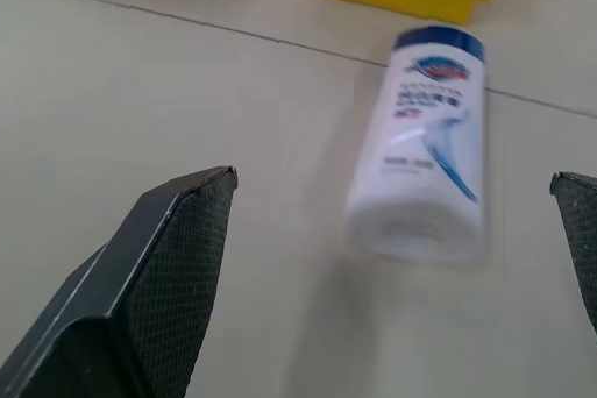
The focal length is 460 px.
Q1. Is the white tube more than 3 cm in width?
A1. Yes

